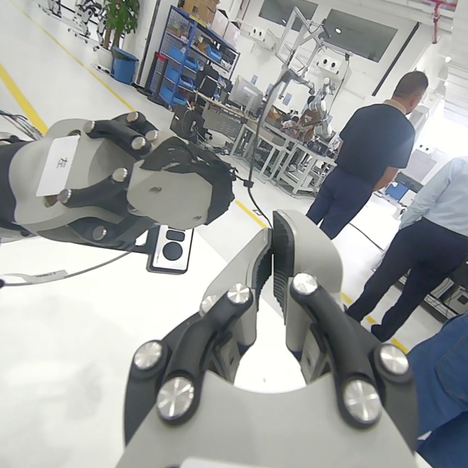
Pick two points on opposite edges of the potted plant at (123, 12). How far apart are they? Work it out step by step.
Physical size ≈ 60.9 cm
Opposite edges: (103, 11), (138, 13)
Apparent size = √((138 - 103)² + (13 - 11)²) = 35 px
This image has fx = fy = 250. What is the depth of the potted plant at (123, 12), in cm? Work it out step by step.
Depth = focal length × physical size / apparent size = 250 × 60.9 / 35 = 435.0 cm
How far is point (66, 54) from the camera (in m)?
4.127
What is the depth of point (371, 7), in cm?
509.3
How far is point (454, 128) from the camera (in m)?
5.570
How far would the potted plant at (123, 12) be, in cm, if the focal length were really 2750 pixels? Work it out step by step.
Depth = focal length × physical size / apparent size = 2750 × 60.9 / 35 = 4785.0 cm
